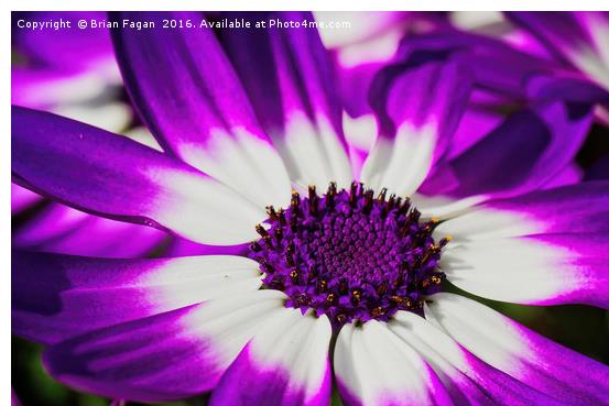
Input: How wide is the flower center disc at (349, 253), so I know how far to open the claw (metres)?
Output: 0.013
Input: How far apart are the flower center disc at (349, 253) and the radiating petal at (511, 395) in real space, point to point (metres)?
Output: 0.015
Input: What's the z-distance of the flower center disc at (349, 253) from the camera (metres)?
Output: 0.097
Input: Looking at this photo, what's the depth of the radiating petal at (511, 395) (metres)?
Output: 0.094
